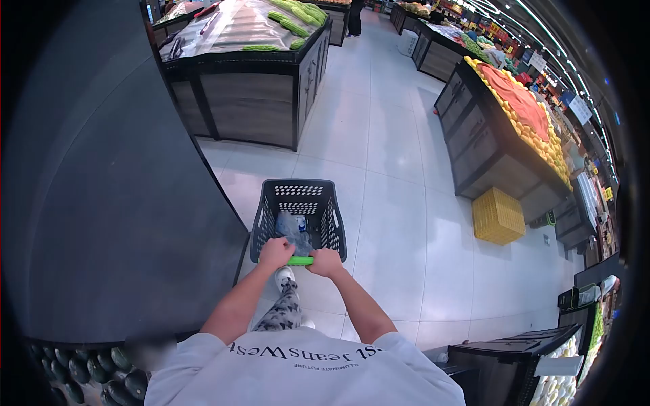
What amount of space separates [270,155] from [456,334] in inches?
91.15

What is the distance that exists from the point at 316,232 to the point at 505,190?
6.486ft

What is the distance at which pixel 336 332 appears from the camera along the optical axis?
1095mm

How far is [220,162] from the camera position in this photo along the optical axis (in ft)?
5.537

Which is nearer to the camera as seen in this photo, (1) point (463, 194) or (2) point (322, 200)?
(2) point (322, 200)

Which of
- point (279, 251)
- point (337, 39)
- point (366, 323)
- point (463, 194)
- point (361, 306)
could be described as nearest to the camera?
point (366, 323)

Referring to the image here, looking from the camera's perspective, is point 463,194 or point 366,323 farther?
point 463,194

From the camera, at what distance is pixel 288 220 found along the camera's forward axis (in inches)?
53.61

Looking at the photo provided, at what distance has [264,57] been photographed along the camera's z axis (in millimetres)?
1007

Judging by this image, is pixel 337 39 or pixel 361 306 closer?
pixel 361 306

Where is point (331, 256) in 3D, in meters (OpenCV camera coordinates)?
(0.049, 0.118, 0.568)

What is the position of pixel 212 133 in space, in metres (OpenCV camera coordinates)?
(-0.968, -0.772, 1.706)

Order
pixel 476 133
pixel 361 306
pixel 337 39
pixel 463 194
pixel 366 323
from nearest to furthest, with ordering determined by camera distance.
1. pixel 366 323
2. pixel 361 306
3. pixel 476 133
4. pixel 463 194
5. pixel 337 39

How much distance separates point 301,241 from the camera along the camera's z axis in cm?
134.8

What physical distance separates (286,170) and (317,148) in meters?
0.361

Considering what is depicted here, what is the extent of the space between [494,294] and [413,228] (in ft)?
4.245

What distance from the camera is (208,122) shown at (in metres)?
1.577

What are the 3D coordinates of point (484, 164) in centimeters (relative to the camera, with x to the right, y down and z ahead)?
(155.1, -45.3, 139.2)

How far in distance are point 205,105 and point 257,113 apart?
1.708 ft

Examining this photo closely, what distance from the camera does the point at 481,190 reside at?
156.9cm

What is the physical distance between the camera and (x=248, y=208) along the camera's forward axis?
1723mm

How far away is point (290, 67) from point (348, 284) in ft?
4.061

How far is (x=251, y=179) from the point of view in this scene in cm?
173.5
